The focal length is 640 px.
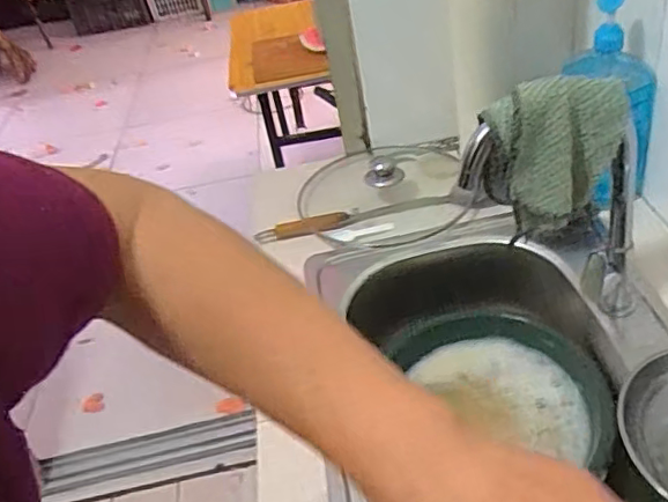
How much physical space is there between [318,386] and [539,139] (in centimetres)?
34.4

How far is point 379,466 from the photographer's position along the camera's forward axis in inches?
10.90

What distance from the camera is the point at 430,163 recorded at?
3.280 feet

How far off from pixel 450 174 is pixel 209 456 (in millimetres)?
940

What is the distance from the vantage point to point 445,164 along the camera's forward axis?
977 mm

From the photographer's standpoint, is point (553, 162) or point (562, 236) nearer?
point (553, 162)

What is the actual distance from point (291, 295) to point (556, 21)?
0.945m

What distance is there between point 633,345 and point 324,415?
547 mm

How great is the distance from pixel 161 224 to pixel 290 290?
73 mm

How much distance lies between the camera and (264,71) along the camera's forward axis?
1.873m

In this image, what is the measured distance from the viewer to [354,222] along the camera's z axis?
0.922 meters

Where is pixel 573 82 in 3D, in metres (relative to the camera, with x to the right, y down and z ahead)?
(0.205, -0.144, 0.526)

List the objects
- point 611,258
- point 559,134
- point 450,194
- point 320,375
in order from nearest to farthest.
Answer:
point 320,375, point 559,134, point 611,258, point 450,194

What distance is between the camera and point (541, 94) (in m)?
0.525

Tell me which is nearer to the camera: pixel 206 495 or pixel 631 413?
pixel 631 413

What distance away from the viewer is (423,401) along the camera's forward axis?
28.8 centimetres

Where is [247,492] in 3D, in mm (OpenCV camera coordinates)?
(-183, 521, 1469)

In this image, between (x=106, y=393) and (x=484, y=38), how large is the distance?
1478mm

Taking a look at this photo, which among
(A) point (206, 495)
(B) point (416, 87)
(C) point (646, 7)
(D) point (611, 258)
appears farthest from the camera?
(A) point (206, 495)

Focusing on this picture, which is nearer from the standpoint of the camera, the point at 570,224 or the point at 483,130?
the point at 483,130

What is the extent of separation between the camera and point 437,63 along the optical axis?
3.685 feet

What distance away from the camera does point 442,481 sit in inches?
10.69

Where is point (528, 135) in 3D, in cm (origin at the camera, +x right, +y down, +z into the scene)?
(16.8, -9.9, 53.6)
